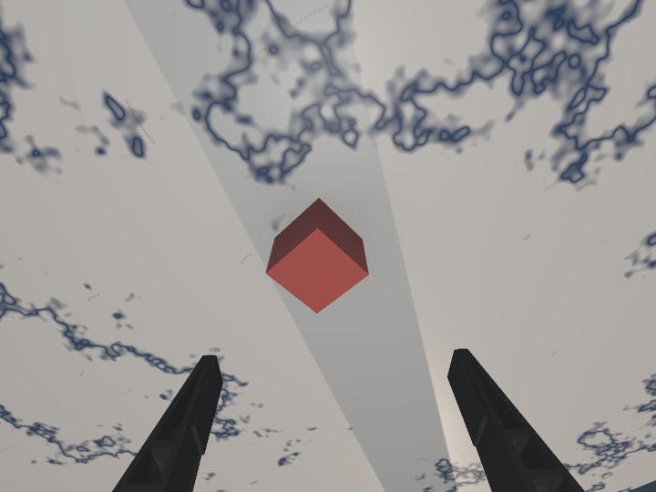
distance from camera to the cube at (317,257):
0.151 m
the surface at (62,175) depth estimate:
0.165 m
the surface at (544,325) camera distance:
0.214 m
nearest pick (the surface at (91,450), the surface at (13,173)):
the surface at (13,173)
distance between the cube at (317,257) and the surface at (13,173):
0.148 m
